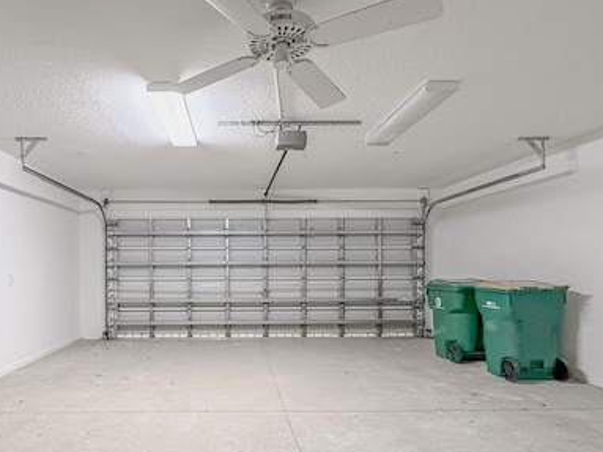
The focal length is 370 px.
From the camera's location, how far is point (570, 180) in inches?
190

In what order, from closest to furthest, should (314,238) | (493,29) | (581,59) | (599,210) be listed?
(493,29) < (581,59) < (599,210) < (314,238)

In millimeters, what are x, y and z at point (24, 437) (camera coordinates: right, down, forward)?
(-2036, 1548, 2243)

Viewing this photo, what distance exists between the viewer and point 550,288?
14.3 ft

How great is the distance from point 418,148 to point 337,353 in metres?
2.98

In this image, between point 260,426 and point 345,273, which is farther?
point 345,273

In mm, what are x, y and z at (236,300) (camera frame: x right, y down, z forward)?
(-1216, 1366, 6445)

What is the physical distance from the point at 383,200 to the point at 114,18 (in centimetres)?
576

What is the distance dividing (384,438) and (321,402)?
806mm

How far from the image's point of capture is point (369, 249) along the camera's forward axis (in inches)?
278

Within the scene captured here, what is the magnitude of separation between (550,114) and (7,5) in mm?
4242

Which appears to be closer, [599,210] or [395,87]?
[395,87]

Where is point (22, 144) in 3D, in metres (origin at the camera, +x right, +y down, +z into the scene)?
(-3.00, -0.87, 3.63)

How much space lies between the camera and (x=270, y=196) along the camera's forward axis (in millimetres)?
6896

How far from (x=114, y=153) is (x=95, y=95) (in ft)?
5.17

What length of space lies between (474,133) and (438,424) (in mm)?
2922

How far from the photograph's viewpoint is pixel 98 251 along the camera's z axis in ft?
20.0

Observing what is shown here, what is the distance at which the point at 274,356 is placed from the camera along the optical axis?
5126mm

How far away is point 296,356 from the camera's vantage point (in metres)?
5.18

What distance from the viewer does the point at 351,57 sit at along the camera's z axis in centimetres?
262

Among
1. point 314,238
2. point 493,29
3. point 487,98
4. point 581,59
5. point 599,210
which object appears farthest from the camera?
point 314,238

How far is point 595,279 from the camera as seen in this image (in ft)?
14.4

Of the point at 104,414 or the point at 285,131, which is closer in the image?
the point at 104,414
